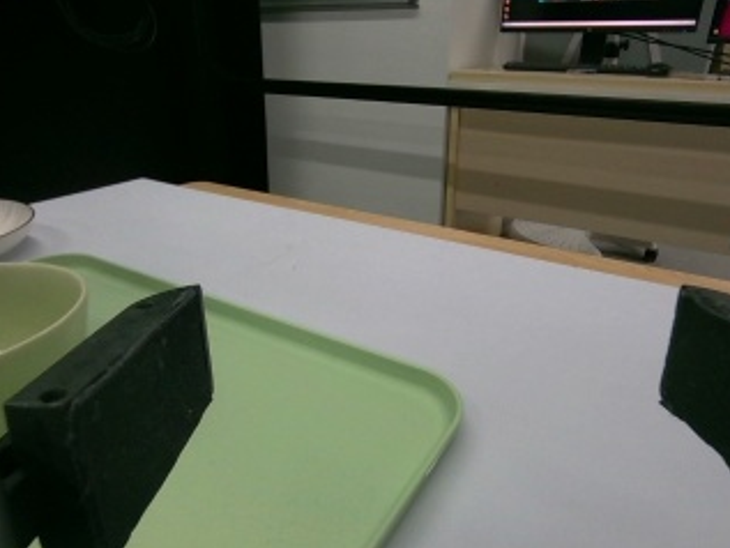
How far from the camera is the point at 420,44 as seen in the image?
1388 mm

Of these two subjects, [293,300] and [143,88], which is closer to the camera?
[293,300]

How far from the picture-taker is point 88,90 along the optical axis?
1.062m

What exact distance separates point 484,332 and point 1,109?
99.9cm

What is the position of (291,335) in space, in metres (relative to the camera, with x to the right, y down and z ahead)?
(-0.046, 0.039, 0.319)

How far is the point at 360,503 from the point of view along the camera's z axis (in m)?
0.205

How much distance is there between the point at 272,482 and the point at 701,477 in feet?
0.622

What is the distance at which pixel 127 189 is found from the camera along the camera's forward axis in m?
0.676

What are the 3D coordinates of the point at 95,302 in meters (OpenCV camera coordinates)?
(-0.195, 0.021, 0.372)

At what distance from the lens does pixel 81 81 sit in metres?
1.045

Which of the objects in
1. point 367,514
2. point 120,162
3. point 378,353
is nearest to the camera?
point 367,514

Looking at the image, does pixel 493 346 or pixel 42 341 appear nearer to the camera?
pixel 42 341

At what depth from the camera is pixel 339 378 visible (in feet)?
0.934

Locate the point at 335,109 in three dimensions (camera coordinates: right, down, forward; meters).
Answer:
(-0.093, -0.524, 1.599)

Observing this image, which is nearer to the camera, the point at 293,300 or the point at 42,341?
the point at 42,341

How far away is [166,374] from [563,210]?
143.3 centimetres

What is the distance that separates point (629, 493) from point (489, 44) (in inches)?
61.66

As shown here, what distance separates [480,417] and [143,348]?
0.691 feet

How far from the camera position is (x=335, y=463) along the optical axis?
0.739 feet

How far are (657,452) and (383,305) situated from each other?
20.0 centimetres

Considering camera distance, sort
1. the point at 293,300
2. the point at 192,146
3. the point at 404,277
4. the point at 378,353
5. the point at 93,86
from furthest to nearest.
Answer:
the point at 192,146 → the point at 93,86 → the point at 404,277 → the point at 293,300 → the point at 378,353

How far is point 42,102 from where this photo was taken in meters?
0.984

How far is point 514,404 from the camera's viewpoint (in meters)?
0.264
